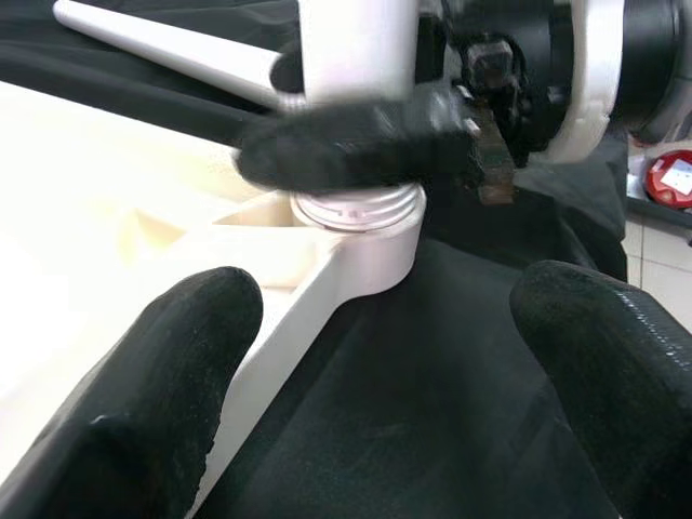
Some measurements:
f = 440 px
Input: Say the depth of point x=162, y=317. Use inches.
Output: 2.8 in.
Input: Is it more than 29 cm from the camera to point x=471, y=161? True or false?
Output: false
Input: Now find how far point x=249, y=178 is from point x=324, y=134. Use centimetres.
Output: Roughly 3.6 cm.
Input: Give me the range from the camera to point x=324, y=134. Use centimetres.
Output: The camera is 12.0 cm from point x=324, y=134.
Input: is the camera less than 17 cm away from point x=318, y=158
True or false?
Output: true
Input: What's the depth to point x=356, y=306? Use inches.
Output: Close to 7.2 in.
